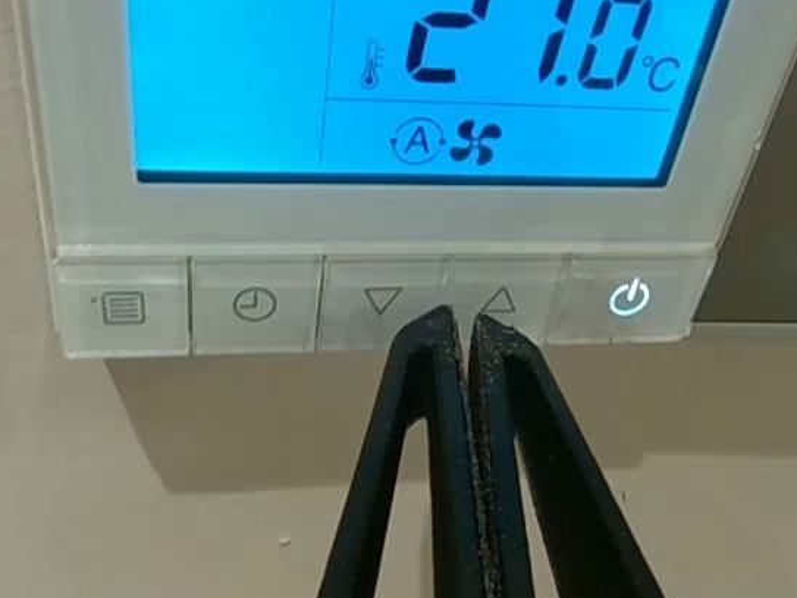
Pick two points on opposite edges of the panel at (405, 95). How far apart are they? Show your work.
Real span ≈ 8.4 cm
Edges: (37, 95), (781, 95)
Apparent span = 781 - 37 = 744 px
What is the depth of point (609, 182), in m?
0.12
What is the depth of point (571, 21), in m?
0.10
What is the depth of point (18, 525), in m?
0.16
